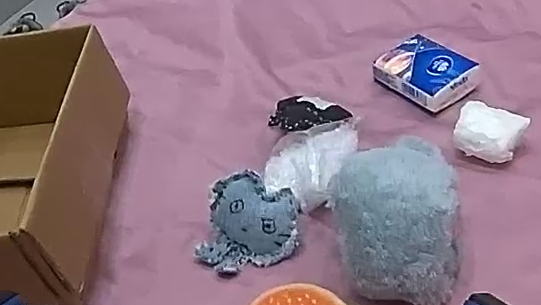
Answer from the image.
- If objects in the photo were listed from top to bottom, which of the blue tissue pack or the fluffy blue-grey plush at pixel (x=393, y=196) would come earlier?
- The blue tissue pack.
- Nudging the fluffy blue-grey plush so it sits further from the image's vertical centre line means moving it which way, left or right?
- Right.
